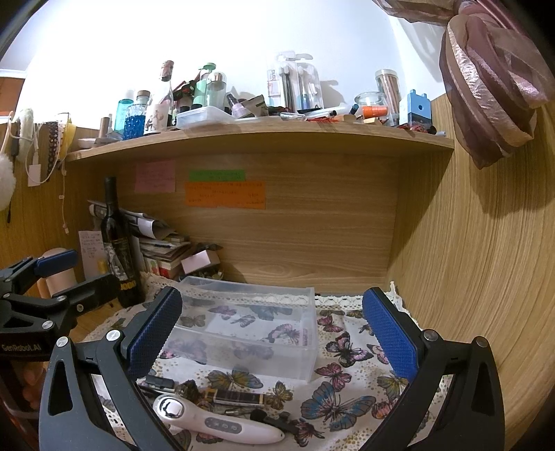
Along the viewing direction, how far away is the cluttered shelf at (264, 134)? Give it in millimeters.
The cluttered shelf at (264, 134) sits about 263mm away.
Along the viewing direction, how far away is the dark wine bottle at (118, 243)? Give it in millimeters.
The dark wine bottle at (118, 243) sits about 359mm away.
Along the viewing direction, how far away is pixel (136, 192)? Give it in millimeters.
Pixel (136, 192) sits about 528mm away.
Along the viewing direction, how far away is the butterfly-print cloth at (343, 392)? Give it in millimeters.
The butterfly-print cloth at (343, 392) sits about 220mm away.
